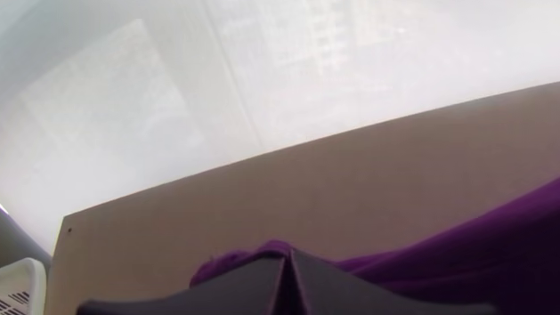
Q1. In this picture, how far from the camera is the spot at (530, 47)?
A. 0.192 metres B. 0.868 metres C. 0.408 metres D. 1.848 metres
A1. C.

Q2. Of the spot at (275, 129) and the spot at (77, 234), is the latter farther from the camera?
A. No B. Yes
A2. A.

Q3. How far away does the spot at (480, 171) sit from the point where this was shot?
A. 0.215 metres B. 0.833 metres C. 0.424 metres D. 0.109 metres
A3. A.

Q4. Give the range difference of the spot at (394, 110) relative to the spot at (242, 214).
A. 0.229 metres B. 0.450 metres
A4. A.

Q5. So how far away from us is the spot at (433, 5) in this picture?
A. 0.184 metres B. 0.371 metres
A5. B.

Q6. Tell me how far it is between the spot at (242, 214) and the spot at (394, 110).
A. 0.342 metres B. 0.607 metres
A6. A.

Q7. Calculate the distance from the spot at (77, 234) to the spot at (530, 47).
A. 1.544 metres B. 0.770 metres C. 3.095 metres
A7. B.

